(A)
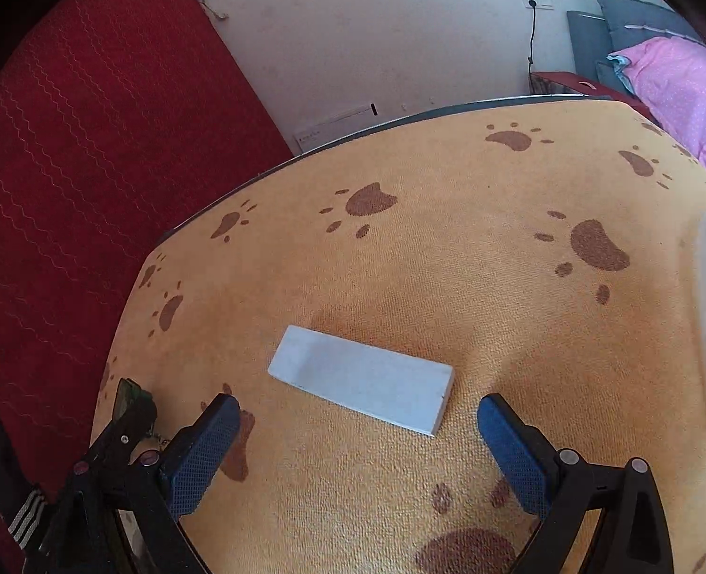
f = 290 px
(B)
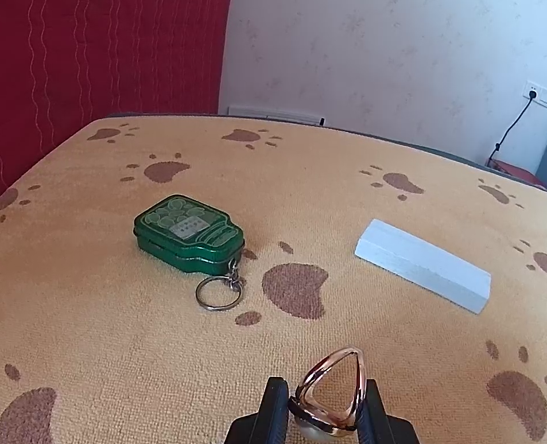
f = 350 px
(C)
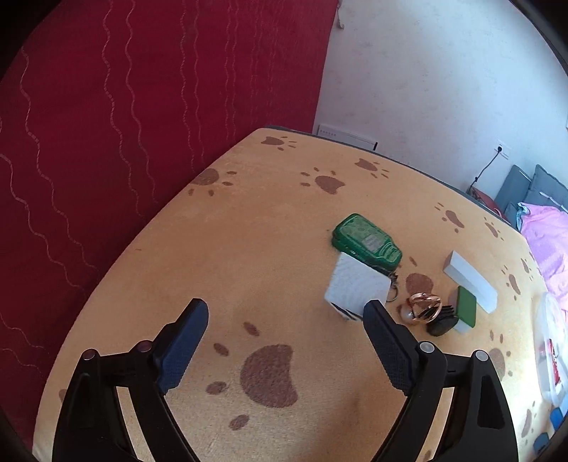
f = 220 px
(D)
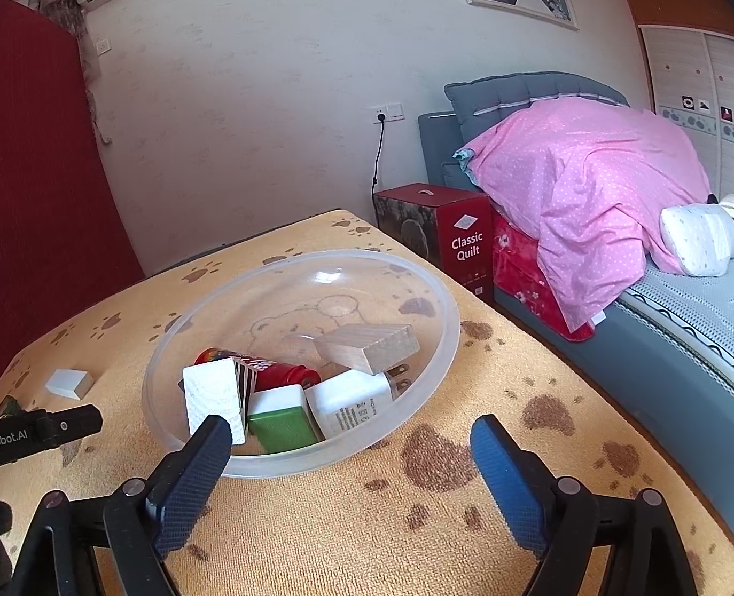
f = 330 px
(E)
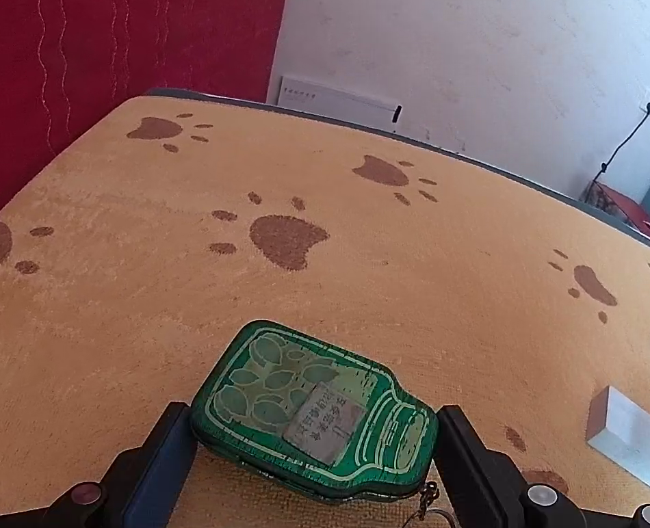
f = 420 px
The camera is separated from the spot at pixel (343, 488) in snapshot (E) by 9.3 centimeters.
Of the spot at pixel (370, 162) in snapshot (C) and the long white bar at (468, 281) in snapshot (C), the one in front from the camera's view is the long white bar at (468, 281) in snapshot (C).
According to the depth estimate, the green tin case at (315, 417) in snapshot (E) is 10.5 centimeters from the camera.
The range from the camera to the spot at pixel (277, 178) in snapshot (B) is 30.5 centimeters.
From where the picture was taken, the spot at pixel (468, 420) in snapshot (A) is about 10.7 centimeters away.
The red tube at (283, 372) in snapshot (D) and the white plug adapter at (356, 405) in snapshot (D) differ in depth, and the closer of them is the white plug adapter.
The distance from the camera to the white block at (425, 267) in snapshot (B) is 20.0 centimeters.
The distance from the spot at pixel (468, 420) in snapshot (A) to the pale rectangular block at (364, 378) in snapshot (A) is 5.0 centimeters.
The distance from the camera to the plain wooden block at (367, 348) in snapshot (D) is 16.0 centimeters.
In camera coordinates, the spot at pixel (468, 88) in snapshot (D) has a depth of 131.0 centimeters.
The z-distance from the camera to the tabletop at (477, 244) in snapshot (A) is 15.9 centimeters.
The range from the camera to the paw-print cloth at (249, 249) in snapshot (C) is 18.8 centimeters.
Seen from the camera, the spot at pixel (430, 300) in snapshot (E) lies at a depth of 20.4 centimeters.
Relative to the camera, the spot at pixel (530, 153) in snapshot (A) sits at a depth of 19.1 centimeters.
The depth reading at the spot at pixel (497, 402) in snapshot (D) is 17.4 centimeters.
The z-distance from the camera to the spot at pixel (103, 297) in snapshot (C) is 13.0 centimeters.
